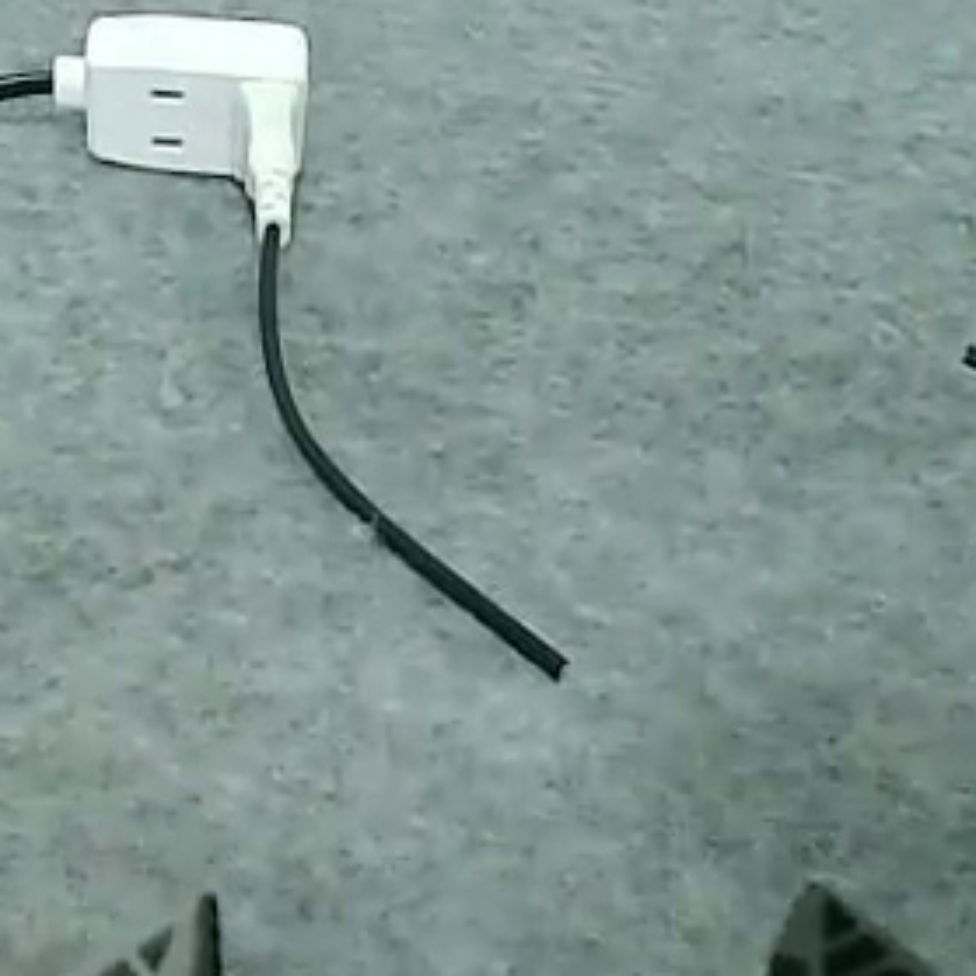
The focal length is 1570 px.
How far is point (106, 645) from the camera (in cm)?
27.1
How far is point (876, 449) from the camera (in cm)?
34.5
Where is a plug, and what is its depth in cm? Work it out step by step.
Location: (180, 96)
Edge pixels: (75, 109), (302, 128)
Size in pixels = √((302 - 75)² + (128 - 109)²) = 228 px
True size ≈ 5.5 cm
Depth = focal length · true size / size in pixels = 1570 · 5.5 / 228 = 37.9 cm
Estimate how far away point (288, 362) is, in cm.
33.5
